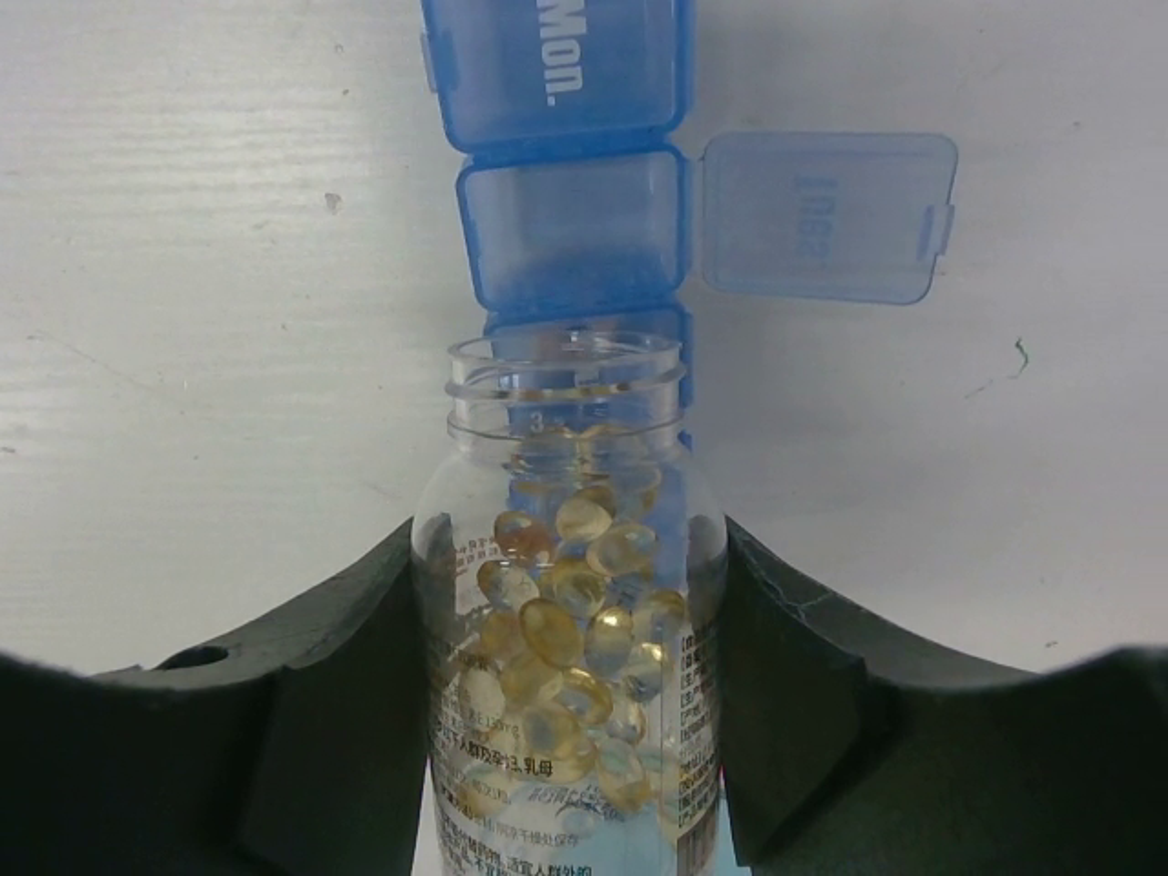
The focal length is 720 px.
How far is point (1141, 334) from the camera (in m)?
0.17
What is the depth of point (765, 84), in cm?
13.0
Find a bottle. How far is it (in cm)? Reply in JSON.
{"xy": [570, 524], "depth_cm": 10.0}
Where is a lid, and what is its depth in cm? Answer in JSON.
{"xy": [533, 77], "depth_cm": 10.6}
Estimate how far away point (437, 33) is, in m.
0.10
